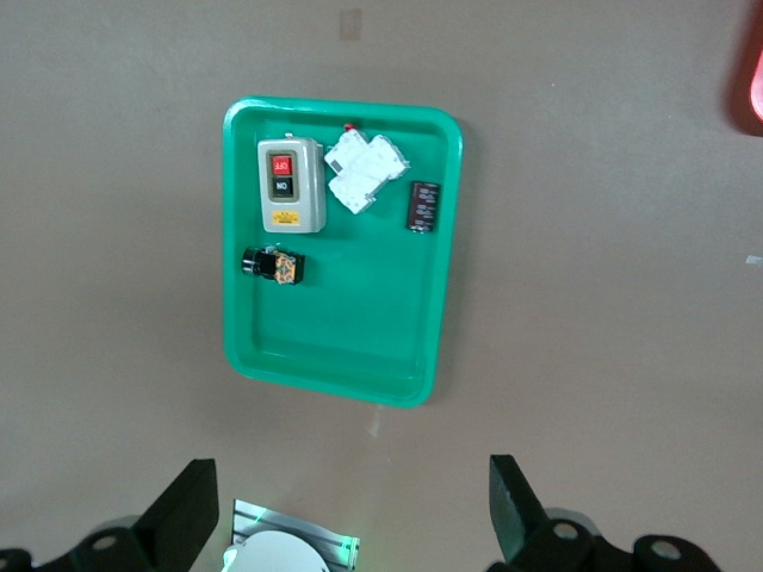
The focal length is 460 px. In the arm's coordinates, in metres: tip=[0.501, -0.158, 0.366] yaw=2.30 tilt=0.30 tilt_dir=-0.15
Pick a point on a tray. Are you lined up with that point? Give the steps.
Tray: pixel (351, 333)
Going straight down, the gripper lands at: (451, 261)
Error right in the picture ≈ -0.122 m
Error up in the picture ≈ -0.098 m
Picture right, in the arm's axes = (cos(yaw), sin(yaw)) = (cos(2.30), sin(2.30)) = (-0.666, 0.746)
Picture up, in the arm's axes = (-sin(yaw), cos(yaw)) = (-0.746, -0.666)
Move = error right · picture right + error up · picture up = -0.122 · (-0.666, 0.746) + (-0.098) · (-0.746, -0.666) = (0.154, -0.026) m
New position = tip + move = (0.501, -0.158) + (0.154, -0.026) = (0.655, -0.184) m
Distance to move = √(0.154² + (-0.026)²) = 0.156 m
Lined up (within 0.02 m)? 0.156 ≥ 0.02, so no
